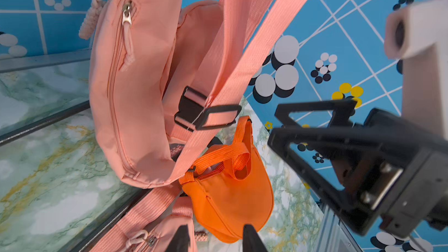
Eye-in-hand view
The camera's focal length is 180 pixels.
If this photo were rotated 180 degrees, would the pink bag at pixel (143, 65) end up left of centre? Return JSON. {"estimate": "no"}
If the image centre were the origin and the x-axis pointed left, would the pink bag at pixel (143, 65)'s x value be positive or negative? Return JSON. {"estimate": "positive"}
